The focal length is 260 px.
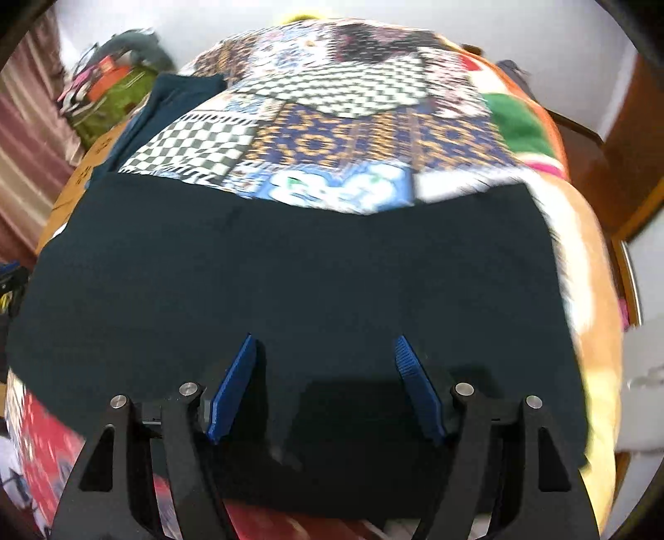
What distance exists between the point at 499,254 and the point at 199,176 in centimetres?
26.0

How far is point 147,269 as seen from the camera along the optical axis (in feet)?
0.467

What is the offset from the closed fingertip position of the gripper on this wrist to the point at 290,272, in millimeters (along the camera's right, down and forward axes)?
(-21, -38, 20)

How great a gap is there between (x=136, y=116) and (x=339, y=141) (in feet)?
1.675

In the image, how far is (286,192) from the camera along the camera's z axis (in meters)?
0.221

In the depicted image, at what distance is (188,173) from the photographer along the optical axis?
0.220m

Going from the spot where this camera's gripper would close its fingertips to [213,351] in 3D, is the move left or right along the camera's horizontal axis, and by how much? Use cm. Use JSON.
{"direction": "left", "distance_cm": 5.9}

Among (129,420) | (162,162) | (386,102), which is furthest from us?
(386,102)

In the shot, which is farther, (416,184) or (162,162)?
(162,162)

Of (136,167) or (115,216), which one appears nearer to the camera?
(115,216)

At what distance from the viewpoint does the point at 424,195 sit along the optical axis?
0.576 ft

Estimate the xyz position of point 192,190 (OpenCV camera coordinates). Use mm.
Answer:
(-108, -69, 182)

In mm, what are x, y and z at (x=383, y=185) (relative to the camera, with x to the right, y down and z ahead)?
(49, -75, 201)

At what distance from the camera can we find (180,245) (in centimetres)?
15.5

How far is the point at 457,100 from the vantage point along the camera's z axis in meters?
0.240

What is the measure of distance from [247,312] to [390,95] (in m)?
0.350

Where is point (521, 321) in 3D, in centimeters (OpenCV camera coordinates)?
(10.5, 2.4, 10.5)

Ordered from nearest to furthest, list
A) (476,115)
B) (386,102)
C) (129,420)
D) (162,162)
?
(129,420), (476,115), (162,162), (386,102)

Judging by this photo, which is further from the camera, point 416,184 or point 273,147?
point 273,147

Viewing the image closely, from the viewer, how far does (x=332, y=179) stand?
9.09 inches

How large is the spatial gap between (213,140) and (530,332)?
34.7cm

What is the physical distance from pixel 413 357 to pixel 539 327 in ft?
0.268

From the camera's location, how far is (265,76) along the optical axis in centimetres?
42.6

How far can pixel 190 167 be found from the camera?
0.227m

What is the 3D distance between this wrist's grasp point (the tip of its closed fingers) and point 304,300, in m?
0.028

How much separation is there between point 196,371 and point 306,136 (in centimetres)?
27.0

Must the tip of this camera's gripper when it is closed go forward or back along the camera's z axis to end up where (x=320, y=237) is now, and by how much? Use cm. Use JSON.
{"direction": "forward", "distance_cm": 3.3}
